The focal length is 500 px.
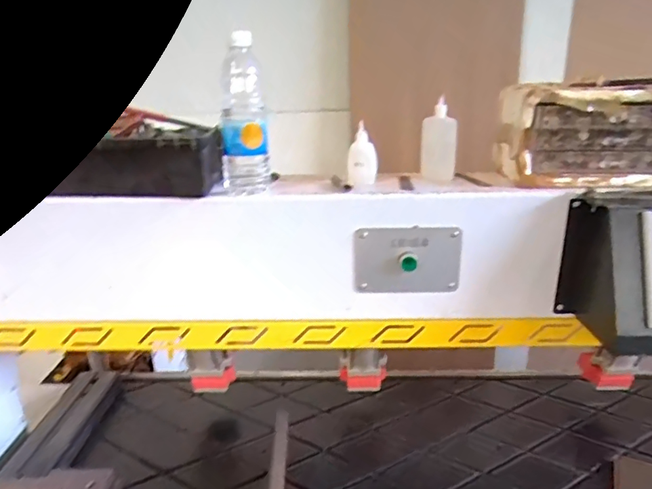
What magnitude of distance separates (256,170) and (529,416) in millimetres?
683

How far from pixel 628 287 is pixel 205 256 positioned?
57.8cm

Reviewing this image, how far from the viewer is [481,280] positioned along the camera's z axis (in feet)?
2.419

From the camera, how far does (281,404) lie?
98.8 centimetres

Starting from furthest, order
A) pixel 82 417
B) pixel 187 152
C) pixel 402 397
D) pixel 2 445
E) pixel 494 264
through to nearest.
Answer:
1. pixel 402 397
2. pixel 82 417
3. pixel 2 445
4. pixel 494 264
5. pixel 187 152

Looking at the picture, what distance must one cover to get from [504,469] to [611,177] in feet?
1.592

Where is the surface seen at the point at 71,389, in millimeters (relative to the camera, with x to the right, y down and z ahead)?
(-517, 294, 1026)

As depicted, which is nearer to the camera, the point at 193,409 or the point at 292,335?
the point at 292,335

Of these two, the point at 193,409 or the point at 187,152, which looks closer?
the point at 187,152

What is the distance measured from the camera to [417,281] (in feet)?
2.425

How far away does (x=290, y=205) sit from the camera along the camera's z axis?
0.715 metres

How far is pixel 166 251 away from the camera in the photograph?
2.505 feet

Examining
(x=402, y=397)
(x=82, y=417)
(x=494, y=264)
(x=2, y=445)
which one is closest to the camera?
(x=494, y=264)

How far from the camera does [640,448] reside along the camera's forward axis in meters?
0.881

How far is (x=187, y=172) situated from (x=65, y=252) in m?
0.230

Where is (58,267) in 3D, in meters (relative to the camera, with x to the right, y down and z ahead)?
(-0.396, 0.033, 0.746)

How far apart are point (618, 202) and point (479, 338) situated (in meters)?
0.268

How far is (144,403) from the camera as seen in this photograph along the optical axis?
1000mm

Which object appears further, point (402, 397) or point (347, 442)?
point (402, 397)

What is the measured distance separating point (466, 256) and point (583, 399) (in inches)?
19.08

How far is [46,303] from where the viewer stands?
760mm

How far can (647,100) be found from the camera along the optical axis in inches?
26.97

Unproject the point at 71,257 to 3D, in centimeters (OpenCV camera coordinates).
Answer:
(-37.5, 1.9, 74.4)
